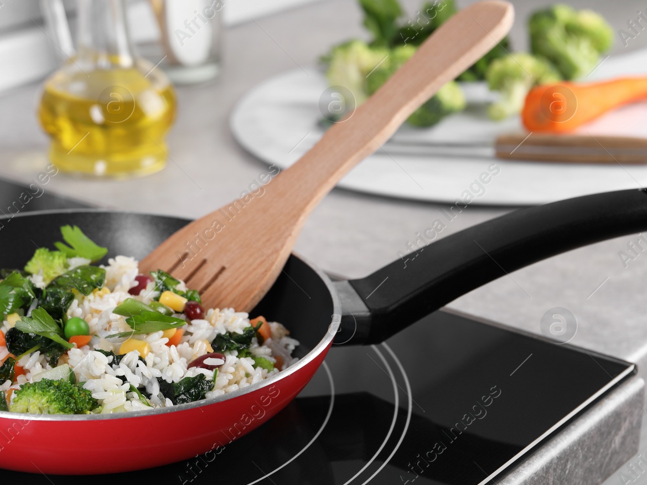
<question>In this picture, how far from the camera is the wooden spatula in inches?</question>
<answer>30.8 in.</answer>
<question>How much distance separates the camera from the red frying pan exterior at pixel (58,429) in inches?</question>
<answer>24.1 in.</answer>
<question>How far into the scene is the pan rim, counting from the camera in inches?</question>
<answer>23.9 in.</answer>
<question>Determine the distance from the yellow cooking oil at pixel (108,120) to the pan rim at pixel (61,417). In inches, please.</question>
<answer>17.0 in.</answer>
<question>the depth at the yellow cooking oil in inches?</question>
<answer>39.9 in.</answer>
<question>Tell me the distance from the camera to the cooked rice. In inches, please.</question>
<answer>26.3 in.</answer>
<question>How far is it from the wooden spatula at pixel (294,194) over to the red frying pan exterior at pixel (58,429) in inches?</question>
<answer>8.9 in.</answer>
